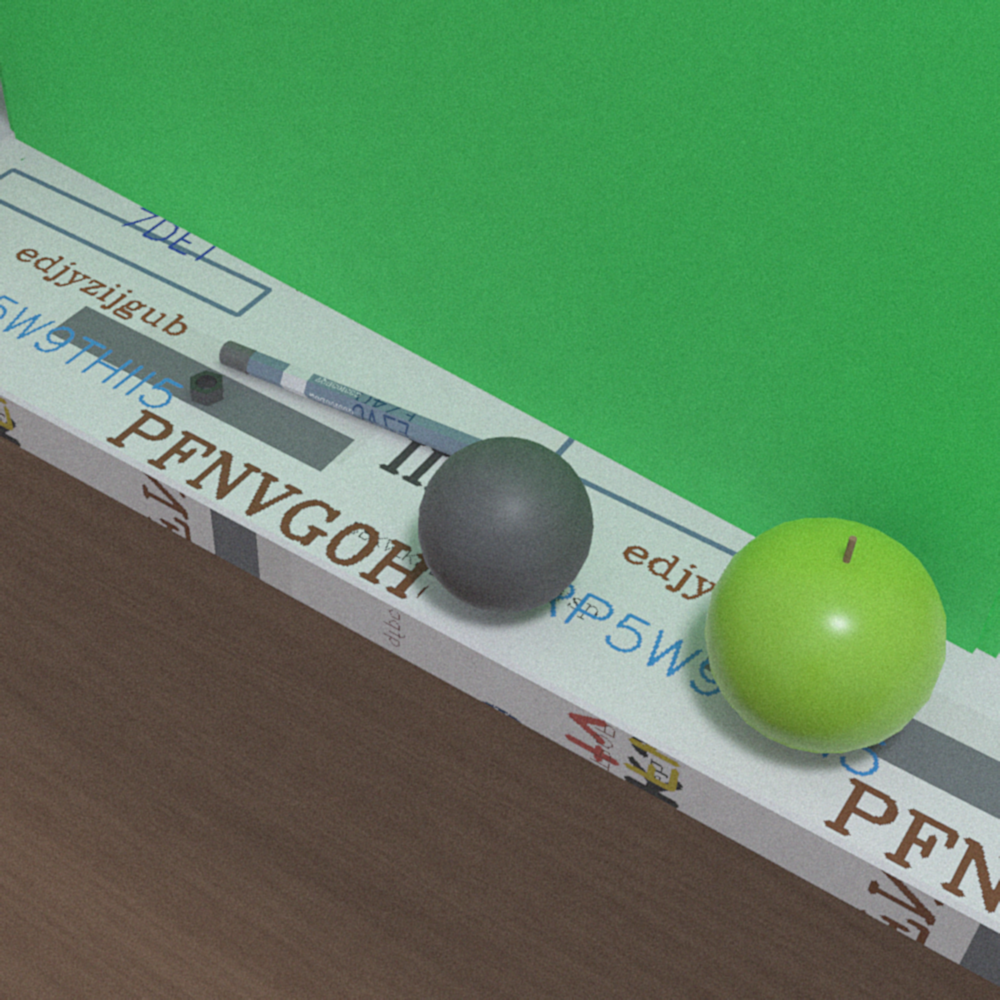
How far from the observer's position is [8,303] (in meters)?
0.678

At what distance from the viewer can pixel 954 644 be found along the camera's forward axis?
0.571 meters

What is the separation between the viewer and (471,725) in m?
1.344

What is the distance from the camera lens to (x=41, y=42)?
707 millimetres

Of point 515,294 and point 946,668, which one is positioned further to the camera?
point 515,294

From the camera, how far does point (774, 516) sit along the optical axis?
0.591m

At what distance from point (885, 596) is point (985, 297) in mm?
95

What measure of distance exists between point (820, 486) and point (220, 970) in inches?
30.42

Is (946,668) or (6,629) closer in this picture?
(946,668)

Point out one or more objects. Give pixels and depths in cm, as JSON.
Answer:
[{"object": "ball", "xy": [505, 524], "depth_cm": 52.8}]

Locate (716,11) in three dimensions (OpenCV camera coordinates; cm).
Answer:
(6.5, -14.7, 48.3)

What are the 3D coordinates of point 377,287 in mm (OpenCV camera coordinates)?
(-50, -88, 658)

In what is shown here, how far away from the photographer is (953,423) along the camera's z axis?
1.691ft

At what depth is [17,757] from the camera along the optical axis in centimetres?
129.9

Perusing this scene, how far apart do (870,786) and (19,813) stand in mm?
904

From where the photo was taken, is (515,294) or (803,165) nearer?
(803,165)

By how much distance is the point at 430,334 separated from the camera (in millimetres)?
654

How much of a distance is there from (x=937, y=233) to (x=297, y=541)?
253 millimetres
